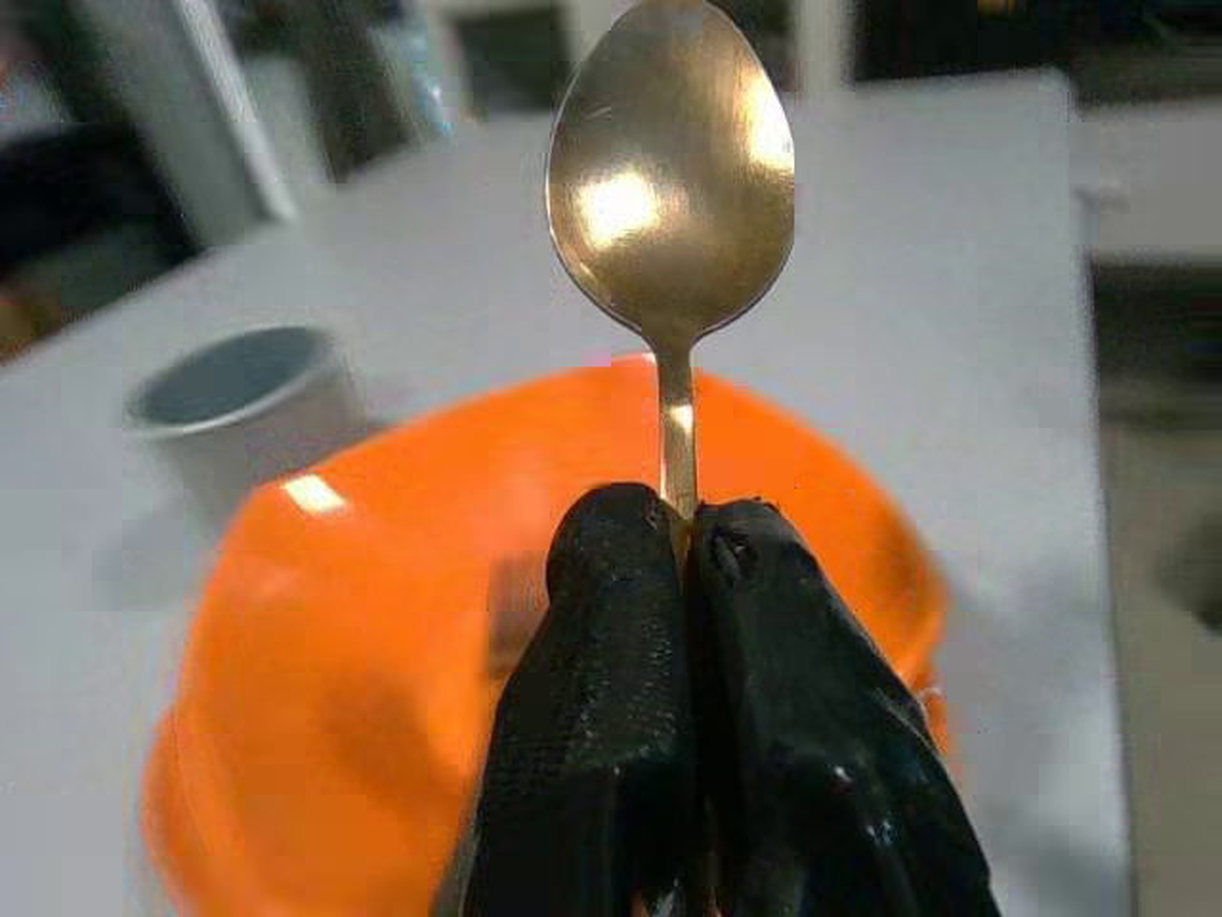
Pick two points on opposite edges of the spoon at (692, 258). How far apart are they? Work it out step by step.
Actual size: about 3.4 cm
Edge pixels: (560, 258), (787, 258)
Size in the image = 787 - 560 = 227 px
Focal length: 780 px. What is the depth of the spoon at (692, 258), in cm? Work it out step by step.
Distance from the camera = focal length * actual size / size in the image = 780 * 3.4 / 227 = 11.7 cm
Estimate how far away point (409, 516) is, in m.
0.250
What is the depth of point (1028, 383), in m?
0.333
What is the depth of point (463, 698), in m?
0.220
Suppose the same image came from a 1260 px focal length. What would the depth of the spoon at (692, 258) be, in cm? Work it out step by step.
Distance from the camera = focal length * actual size / size in the image = 1260 * 3.4 / 227 = 18.9 cm
